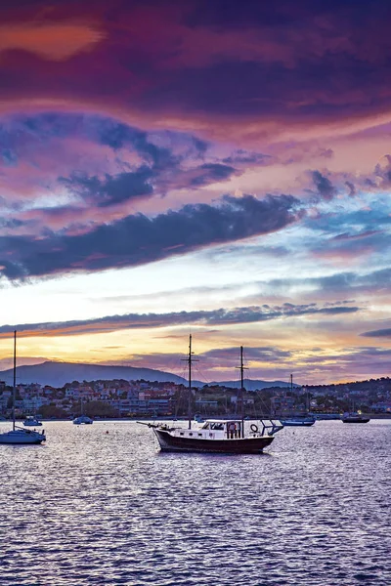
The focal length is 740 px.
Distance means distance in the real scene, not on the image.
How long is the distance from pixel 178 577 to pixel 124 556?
615 centimetres

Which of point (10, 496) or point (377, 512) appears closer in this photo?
point (377, 512)

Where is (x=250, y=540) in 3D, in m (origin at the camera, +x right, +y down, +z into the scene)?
(3.76, 16.89, 50.50)

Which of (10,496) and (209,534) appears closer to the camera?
(209,534)

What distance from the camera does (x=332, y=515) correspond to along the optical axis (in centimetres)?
6122

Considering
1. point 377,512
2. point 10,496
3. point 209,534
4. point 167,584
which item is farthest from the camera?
point 10,496

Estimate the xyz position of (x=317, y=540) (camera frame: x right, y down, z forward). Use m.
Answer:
(8.27, 16.85, 50.38)

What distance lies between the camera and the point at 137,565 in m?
43.5

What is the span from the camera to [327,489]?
79.6m

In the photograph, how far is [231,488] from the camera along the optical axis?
79812mm

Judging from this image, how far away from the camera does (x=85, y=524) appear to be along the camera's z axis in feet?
185

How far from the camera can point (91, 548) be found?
48.0 metres

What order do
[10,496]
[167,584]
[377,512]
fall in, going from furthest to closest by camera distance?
[10,496]
[377,512]
[167,584]

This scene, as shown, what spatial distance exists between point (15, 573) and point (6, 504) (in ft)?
91.7

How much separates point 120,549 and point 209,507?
63.6 ft

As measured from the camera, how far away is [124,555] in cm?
4606

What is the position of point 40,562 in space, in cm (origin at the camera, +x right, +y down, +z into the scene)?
(-925, 1607, 4422)

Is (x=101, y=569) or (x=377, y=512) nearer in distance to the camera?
(x=101, y=569)

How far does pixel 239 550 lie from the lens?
156 feet

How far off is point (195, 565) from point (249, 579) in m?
4.35

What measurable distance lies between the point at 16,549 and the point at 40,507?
18.4 metres

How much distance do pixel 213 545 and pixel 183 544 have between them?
2026 mm

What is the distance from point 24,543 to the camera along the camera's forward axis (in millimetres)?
49594
